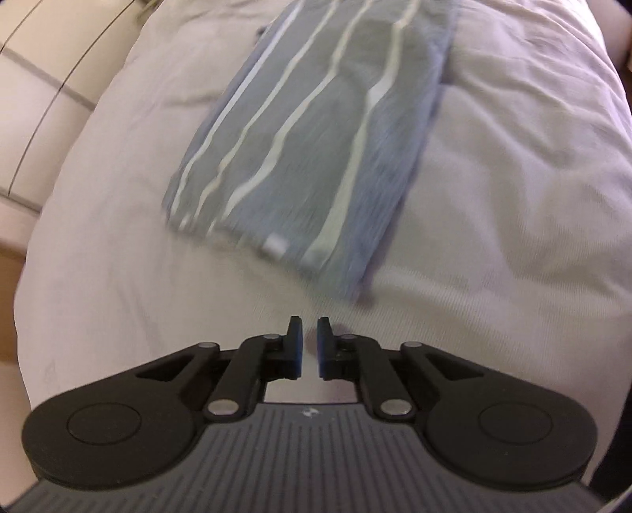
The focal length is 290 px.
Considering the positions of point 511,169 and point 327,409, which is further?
point 511,169

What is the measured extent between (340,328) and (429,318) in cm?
6.4

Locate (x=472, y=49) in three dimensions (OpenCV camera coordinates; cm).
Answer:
(16.1, -21.3, 21.1)

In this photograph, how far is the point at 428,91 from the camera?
217mm

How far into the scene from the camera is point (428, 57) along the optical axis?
0.736ft

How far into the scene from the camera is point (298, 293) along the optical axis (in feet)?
0.775

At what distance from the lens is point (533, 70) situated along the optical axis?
0.577 ft

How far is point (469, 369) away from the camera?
0.074 m

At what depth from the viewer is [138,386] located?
0.062 metres

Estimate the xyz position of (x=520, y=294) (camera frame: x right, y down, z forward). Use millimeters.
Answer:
(131, 23, 153)

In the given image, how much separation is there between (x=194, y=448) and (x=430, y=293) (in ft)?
0.560

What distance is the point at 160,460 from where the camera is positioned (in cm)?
4.2

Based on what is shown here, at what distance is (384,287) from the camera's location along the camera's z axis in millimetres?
200

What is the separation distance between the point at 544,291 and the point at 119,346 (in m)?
0.492

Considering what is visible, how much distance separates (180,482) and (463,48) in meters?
0.358

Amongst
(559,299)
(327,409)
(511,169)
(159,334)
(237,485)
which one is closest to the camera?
(237,485)

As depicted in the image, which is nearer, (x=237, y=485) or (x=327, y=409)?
(x=237, y=485)

